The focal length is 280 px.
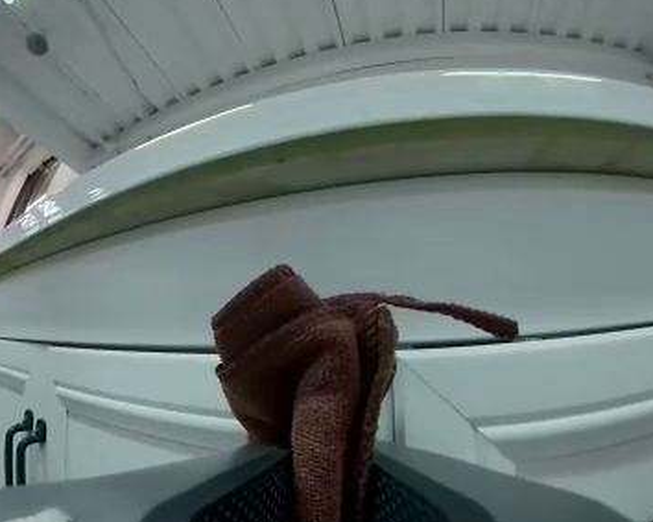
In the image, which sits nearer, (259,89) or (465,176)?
(465,176)

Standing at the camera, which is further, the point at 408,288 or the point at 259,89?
the point at 259,89

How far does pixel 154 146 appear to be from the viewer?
18.3 centimetres

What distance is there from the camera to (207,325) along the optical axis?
148mm

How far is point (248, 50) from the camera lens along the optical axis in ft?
6.268

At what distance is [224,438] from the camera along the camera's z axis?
12.0 centimetres

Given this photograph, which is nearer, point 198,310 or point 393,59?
point 198,310

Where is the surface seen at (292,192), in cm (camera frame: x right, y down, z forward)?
(-2.1, -4.2, 17.0)

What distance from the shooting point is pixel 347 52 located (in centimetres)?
185.7

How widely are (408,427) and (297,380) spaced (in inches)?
2.18

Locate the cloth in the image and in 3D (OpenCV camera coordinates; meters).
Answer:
(310, 391), at (-0.005, 0.039, 0.077)

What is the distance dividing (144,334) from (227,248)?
0.079m

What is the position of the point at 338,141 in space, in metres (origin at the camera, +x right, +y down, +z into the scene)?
(0.006, -0.062, 0.141)

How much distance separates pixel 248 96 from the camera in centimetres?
207.1

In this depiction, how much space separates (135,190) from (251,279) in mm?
108

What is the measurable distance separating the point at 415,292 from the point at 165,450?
6.61 inches

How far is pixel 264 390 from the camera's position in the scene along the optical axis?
9.0 centimetres

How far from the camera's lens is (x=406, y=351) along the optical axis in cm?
11.6
